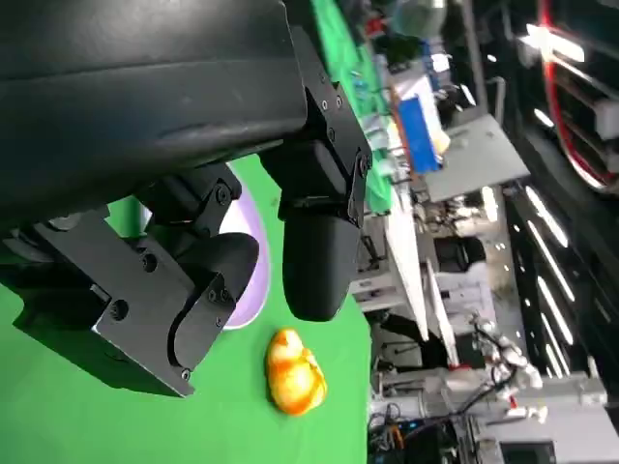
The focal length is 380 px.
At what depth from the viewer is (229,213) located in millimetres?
451

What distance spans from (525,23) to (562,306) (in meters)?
3.690

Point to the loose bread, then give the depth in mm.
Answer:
(295,371), 443 mm

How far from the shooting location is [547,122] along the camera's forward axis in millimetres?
5359

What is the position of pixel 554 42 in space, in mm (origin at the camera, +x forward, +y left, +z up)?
(4927, -3139, 2519)

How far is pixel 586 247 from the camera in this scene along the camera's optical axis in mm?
4623

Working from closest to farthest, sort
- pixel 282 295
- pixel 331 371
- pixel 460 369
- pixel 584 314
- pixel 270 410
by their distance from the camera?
pixel 270 410 → pixel 282 295 → pixel 331 371 → pixel 460 369 → pixel 584 314

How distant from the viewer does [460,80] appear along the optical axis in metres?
5.245

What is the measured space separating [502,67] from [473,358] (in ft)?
13.742

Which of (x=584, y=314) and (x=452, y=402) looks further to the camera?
(x=584, y=314)

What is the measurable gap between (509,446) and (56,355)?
9.476 feet

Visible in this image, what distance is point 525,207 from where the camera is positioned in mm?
5123

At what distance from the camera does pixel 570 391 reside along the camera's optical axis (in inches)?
96.59

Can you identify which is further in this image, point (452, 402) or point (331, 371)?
point (452, 402)

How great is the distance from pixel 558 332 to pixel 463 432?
288.1 cm

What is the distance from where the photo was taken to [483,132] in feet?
5.381

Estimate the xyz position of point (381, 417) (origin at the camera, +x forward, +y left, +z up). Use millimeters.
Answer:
(2734, -481, -1332)

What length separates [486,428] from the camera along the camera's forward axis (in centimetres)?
247.4
